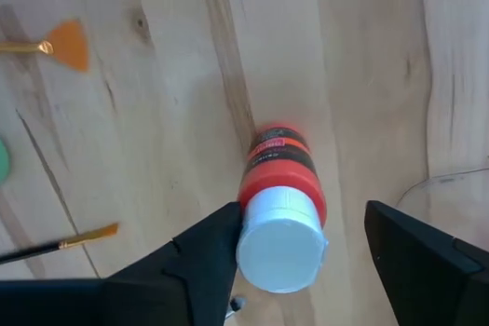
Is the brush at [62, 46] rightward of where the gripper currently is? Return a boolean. False
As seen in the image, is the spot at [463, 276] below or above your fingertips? Below
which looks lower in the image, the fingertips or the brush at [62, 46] The fingertips
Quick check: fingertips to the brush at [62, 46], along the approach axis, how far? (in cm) 7.4
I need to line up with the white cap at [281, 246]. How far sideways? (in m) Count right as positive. -0.011
